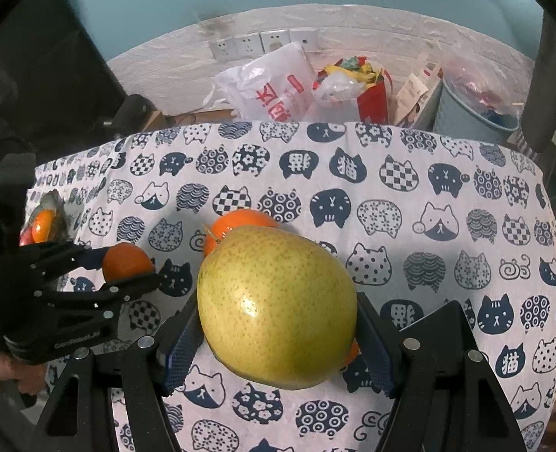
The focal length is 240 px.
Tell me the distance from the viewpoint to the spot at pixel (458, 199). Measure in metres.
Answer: Roughly 0.184 metres from the viewpoint.
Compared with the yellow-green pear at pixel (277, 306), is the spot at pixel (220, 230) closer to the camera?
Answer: no
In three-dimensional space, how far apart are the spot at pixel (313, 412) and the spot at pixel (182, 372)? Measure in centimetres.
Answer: Approximately 12.9 centimetres.
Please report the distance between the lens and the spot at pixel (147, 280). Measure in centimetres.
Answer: About 17.1 centimetres.
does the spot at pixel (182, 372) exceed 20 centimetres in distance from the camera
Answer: no
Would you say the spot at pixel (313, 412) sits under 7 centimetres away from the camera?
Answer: no
